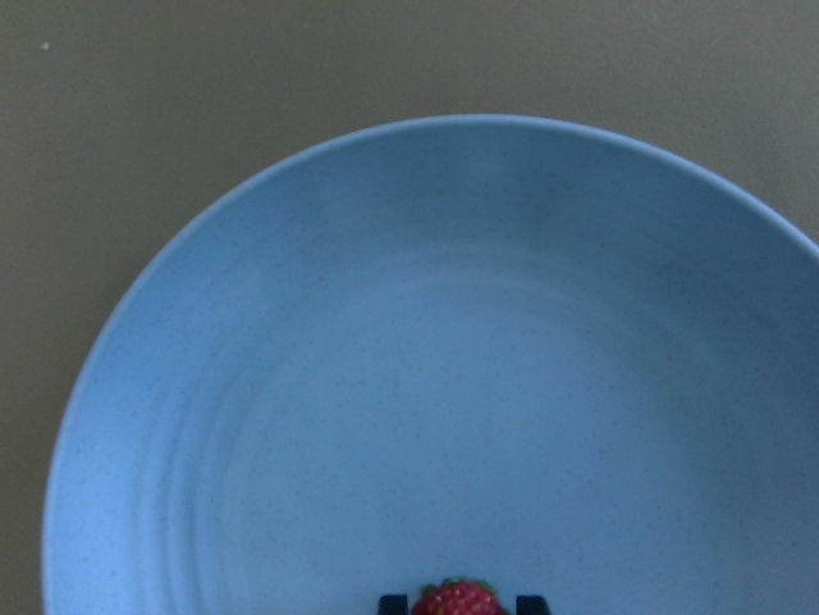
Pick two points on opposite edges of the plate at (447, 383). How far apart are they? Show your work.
Real span ≈ 12.9 cm
Edges: (430, 118), (430, 588)
Span in the image = 588 − 118 = 470 px
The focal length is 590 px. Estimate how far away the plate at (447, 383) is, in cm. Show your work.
Distance = focal length × real span / span in the image = 590 × 12.9 / 470 = 16.2 cm
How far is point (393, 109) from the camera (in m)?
0.181
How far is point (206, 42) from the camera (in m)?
0.194
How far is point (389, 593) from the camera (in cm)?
17.0
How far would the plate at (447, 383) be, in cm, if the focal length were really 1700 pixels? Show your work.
Distance = focal length × real span / span in the image = 1700 × 12.9 / 470 = 46.7 cm
